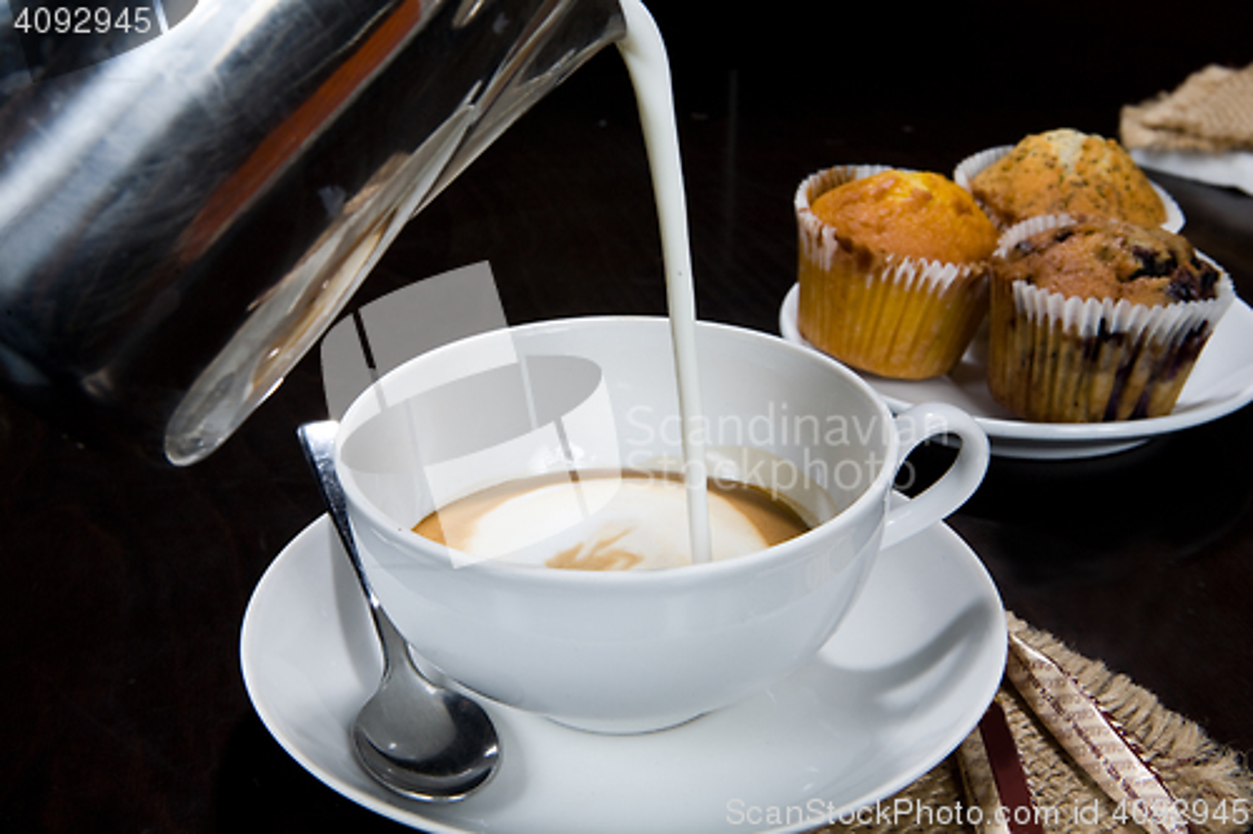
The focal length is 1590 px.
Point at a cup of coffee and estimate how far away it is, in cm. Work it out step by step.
Pixel: (602, 514)
Opposite edges: (352, 519), (978, 484)
Span in pixels = √((978 - 352)² + (519 - 484)²) = 627 px
Real span ≈ 13.5 cm
Distance from the camera = focal length · real span / span in pixels = 1590 · 13.5 / 627 = 34.2 cm
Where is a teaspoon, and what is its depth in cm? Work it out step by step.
Pixel: (404, 697)
Opposite edges: (304, 427), (449, 797)
Span in pixels = √((449 - 304)² + (797 - 427)²) = 397 px
Real span ≈ 7.6 cm
Distance from the camera = focal length · real span / span in pixels = 1590 · 7.6 / 397 = 30.4 cm
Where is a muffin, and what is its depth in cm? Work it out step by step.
Pixel: (1098, 319)
Opposite edges: (991, 346), (1229, 286)
Span in pixels = √((1229 - 991)² + (346 - 286)²) = 245 px
Real span ≈ 6.8 cm
Distance from the camera = focal length · real span / span in pixels = 1590 · 6.8 / 245 = 44.1 cm
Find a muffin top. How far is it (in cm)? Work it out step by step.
Pixel: (1108, 264)
Opposite edges: (998, 254), (1216, 271)
Span in pixels = √((1216 - 998)² + (271 - 254)²) = 219 px
Real span ≈ 6.2 cm
Distance from the camera = focal length · real span / span in pixels = 1590 · 6.2 / 219 = 45.0 cm
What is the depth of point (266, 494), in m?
0.40
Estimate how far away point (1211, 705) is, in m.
0.33
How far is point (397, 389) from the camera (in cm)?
33.4
